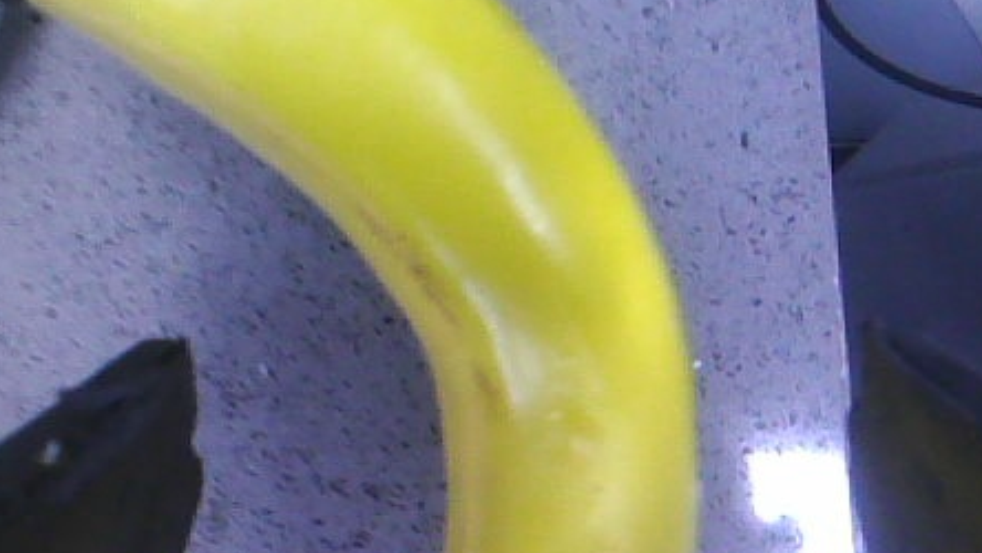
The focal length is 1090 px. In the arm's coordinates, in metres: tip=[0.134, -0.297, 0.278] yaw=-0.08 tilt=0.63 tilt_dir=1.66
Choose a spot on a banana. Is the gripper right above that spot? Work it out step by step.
Banana: at (474, 242)
Where the gripper would land: (534, 459)
Gap right in the image ≈ -0.007 m
Gap up in the image ≈ 0.028 m
Image right, in the arm's axes = (cos(yaw), sin(yaw)) = (cos(-0.08), sin(-0.08)) = (0.997, -0.080)
Image up, in the arm's axes = (-sin(yaw), cos(yaw)) = (0.080, 0.997)
Move = gap right × image right + gap up × image up = -0.007 × (0.997, -0.080) + 0.028 × (0.080, 0.997) = (-0.005, 0.028) m
Target = tip + move = (0.134, -0.297) + (-0.005, 0.028) = (0.129, -0.269) m
Length of the move = √((-0.005)² + 0.028²) = 0.028 m
Lined up (within 0.02 m)? 0.028 ≥ 0.02, so no
